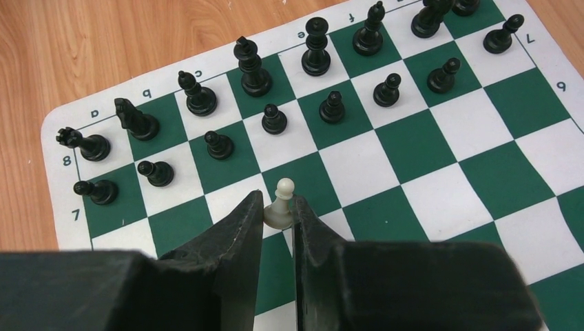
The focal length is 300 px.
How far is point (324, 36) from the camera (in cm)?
16.5
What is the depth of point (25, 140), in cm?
19.9
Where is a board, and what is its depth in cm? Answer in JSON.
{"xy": [447, 148], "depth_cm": 17.6}
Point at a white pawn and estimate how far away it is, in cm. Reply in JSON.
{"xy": [280, 205], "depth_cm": 13.9}
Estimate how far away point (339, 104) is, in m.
0.177
